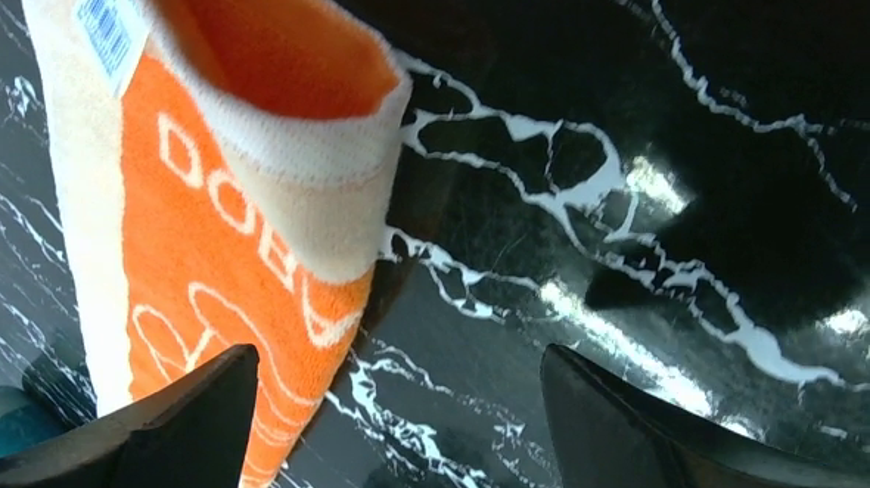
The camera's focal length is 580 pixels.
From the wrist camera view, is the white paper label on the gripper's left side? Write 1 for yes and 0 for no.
1
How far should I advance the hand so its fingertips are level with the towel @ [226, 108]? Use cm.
Around 2.7 cm to go.
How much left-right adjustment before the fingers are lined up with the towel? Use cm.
Best guess: 3.6 cm left.
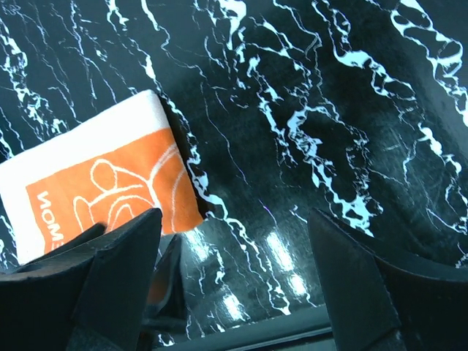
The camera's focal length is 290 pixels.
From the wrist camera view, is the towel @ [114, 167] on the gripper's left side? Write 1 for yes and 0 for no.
1
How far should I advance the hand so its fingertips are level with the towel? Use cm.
Around 18.1 cm to go.
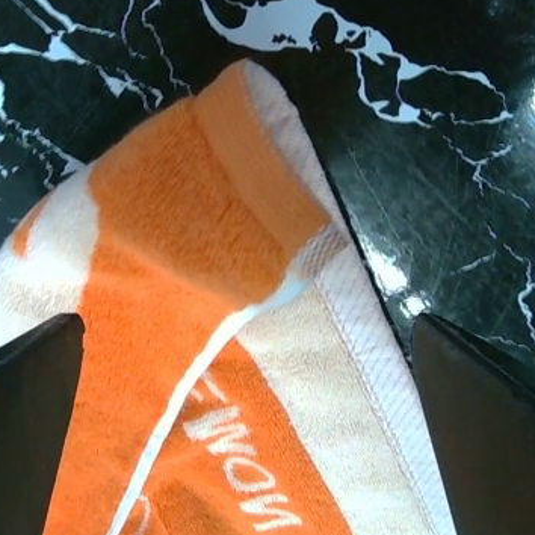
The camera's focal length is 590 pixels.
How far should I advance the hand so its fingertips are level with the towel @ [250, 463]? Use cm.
Around 1.5 cm to go.
